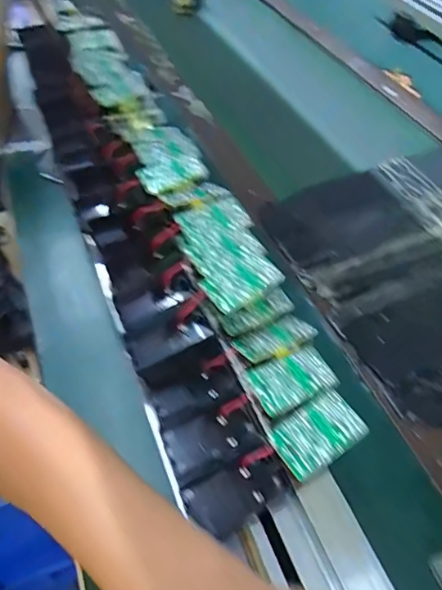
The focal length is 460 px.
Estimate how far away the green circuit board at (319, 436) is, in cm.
32.7
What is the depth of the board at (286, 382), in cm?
35.4
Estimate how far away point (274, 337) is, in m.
0.374
